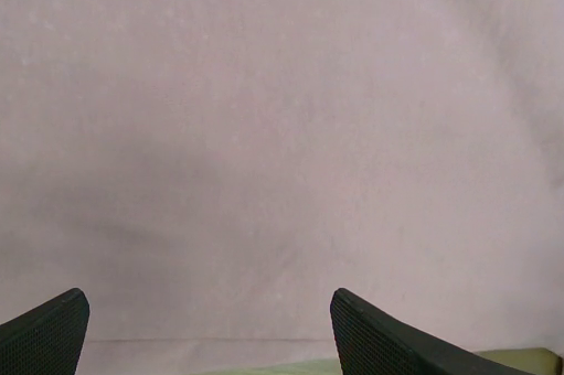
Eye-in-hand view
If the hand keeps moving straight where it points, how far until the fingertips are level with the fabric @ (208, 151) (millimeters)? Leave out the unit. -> 91
